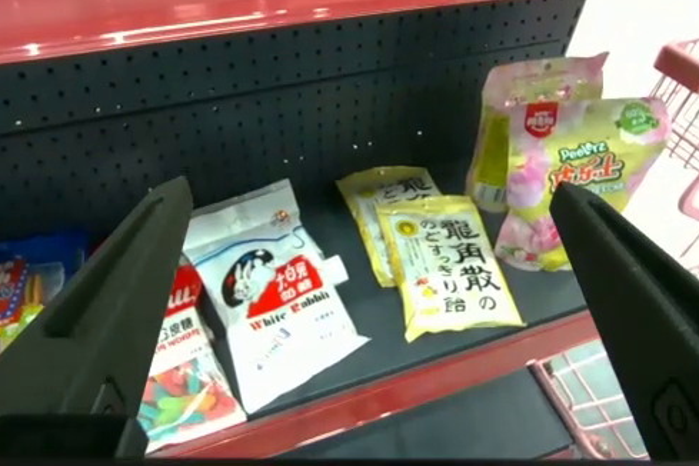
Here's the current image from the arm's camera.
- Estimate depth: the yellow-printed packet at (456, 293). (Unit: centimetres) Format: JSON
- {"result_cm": 52}
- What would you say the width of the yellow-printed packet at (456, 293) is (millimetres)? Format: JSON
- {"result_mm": 125}
